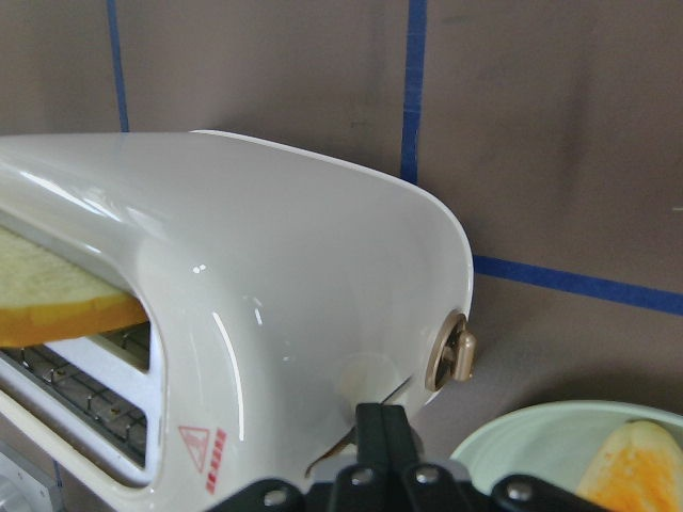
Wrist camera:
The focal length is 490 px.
Prompt: Where in the image do you see the beige knob, and how far from the camera (in centimetres)?
Response: x=455, y=356, 23 centimetres

Prompt: How far do you reckon the spot at x=68, y=449 is from the spot at x=426, y=396, in centimetres? Round it. Reply in plain English.
Response: It comes to 15 centimetres.

Prompt: what is distance of the spot at x=191, y=34 to the camera
(in centimetres) Round it. Reply in plain English.
Response: Somewhere near 32 centimetres.

Prompt: At which pixel can you see the toaster, and how far away, in centimetres?
Response: x=298, y=277, 15 centimetres

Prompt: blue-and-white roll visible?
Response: no

